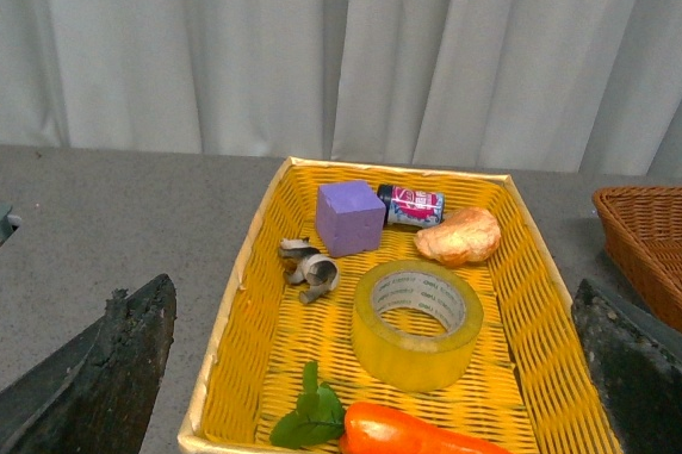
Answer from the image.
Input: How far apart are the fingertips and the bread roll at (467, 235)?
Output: It measures 417 mm.
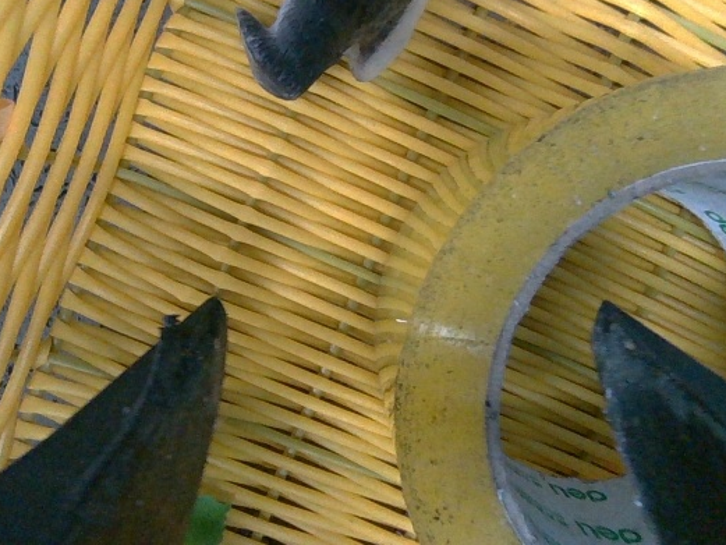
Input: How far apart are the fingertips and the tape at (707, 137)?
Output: It measures 57 mm.
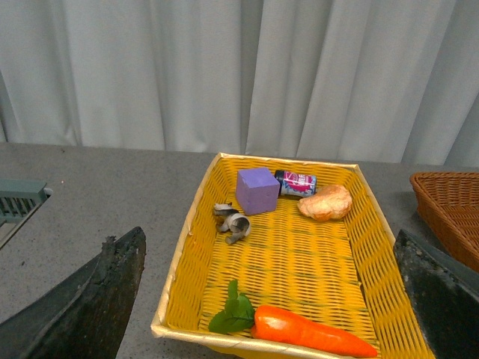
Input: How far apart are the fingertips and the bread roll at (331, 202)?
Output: It measures 418 mm.
